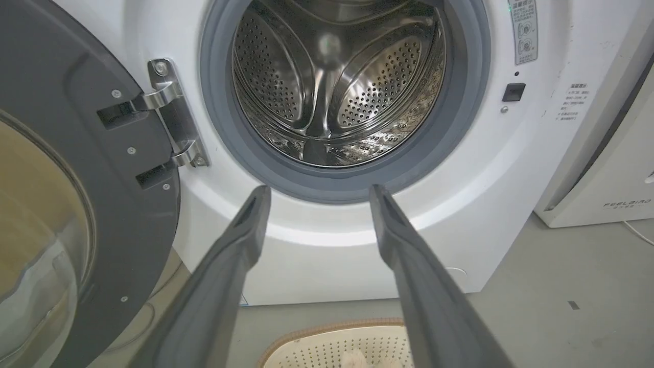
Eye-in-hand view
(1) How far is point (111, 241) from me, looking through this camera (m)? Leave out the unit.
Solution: 0.272
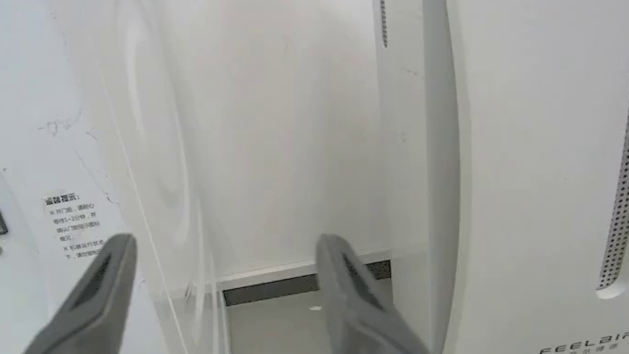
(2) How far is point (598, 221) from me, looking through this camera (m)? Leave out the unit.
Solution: 0.549
